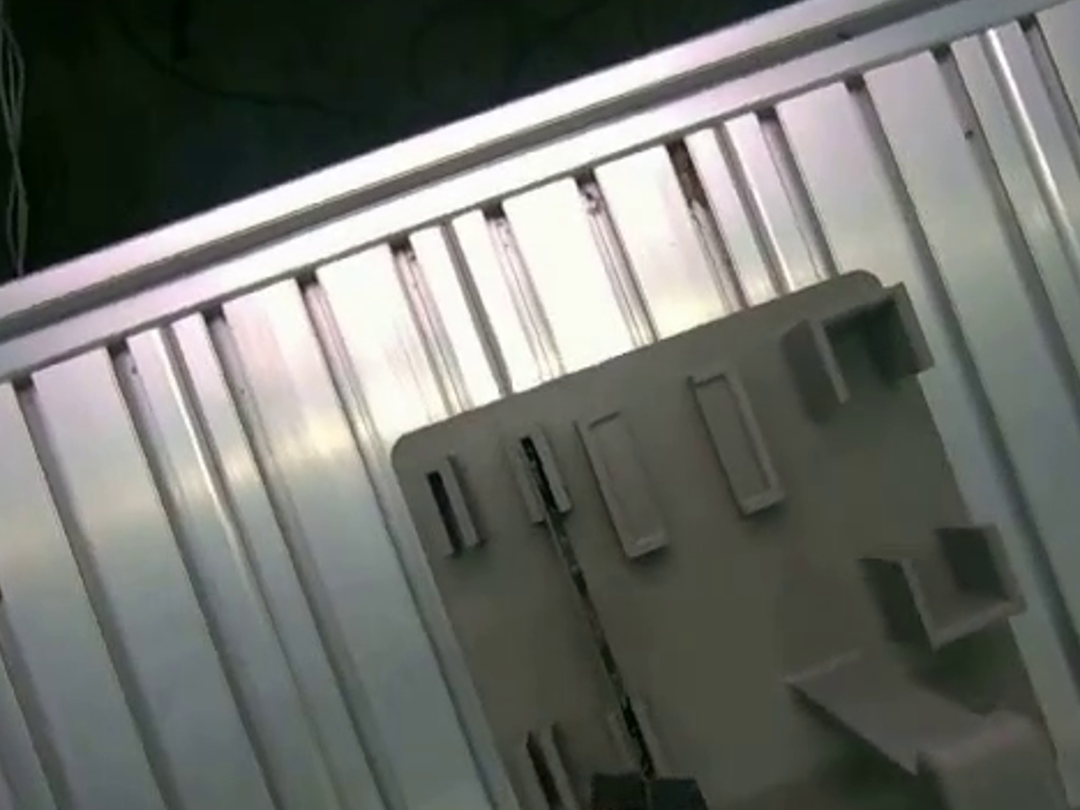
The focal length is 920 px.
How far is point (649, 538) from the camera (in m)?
0.35
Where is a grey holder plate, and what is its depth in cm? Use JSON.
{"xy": [767, 522], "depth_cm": 35.9}
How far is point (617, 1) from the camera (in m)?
1.18
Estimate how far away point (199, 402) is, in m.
0.36
